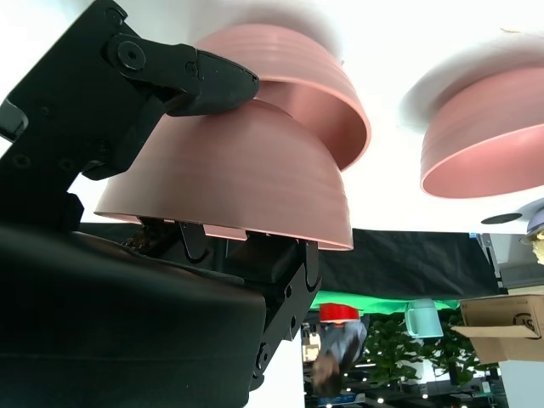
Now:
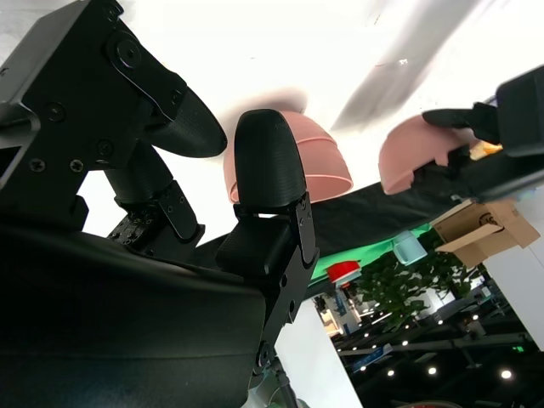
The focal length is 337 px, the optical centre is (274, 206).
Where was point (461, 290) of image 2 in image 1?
[461, 376]
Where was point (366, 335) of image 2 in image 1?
[345, 375]
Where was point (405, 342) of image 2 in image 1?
[380, 400]
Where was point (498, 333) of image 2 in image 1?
out of view
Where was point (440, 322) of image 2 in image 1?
[425, 396]
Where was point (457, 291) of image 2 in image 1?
[456, 375]
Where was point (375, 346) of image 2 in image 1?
[349, 389]
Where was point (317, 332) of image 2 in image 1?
[293, 359]
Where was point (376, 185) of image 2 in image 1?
[415, 235]
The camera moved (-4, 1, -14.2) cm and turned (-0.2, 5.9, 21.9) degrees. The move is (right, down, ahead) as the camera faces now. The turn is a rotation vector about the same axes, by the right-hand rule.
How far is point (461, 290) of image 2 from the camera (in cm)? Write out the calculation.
Match in image 1: (461, 376)
Lens distortion: small
Corrected for the turn = (461, 376) rotated by (0.2, -5.9, -21.9) degrees = (464, 294)
Parallax in y = 294 - 290 = 4 px, too small to triangulate
Depth ≈ 377.4 cm
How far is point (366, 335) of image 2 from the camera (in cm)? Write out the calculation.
Match in image 1: (345, 375)
Lens distortion: small
Corrected for the turn = (345, 375) rotated by (0.2, -5.9, -21.9) degrees = (366, 338)
Parallax in y = 338 - 335 = 3 px, too small to triangulate
Depth ≈ 497.9 cm
